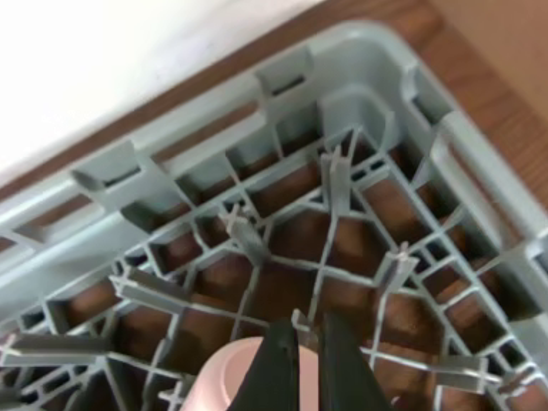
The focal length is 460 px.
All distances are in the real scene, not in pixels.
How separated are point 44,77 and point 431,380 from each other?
0.28 meters

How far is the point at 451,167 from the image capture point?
229 millimetres

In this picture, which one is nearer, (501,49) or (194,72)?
(501,49)

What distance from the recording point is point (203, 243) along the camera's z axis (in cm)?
28.7

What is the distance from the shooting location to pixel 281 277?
11.15 inches

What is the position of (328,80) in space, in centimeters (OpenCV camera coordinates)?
(3.0, -6.7, 24.6)

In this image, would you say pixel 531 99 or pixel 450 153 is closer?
pixel 450 153

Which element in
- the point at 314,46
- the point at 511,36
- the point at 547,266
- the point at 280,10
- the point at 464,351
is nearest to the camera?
the point at 547,266

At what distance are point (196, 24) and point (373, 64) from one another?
0.437ft

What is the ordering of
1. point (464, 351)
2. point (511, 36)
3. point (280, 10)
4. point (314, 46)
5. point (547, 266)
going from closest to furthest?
point (547, 266) → point (314, 46) → point (464, 351) → point (511, 36) → point (280, 10)

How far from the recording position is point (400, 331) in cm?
26.6

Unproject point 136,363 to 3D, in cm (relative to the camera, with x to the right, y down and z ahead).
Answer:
(-7.5, 8.6, 26.5)

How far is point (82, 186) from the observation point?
0.22 m

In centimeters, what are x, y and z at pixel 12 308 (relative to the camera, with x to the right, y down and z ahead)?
(-15.0, 5.9, 28.1)

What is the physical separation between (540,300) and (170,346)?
7.80 inches

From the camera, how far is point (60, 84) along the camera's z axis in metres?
0.29

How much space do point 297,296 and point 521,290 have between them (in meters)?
0.12

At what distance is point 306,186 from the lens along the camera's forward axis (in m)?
0.30

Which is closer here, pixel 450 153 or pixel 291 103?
pixel 450 153

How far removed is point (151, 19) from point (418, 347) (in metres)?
0.25

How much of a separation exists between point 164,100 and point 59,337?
178 millimetres

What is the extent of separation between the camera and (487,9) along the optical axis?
0.28 m

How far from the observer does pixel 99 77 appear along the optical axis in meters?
0.30
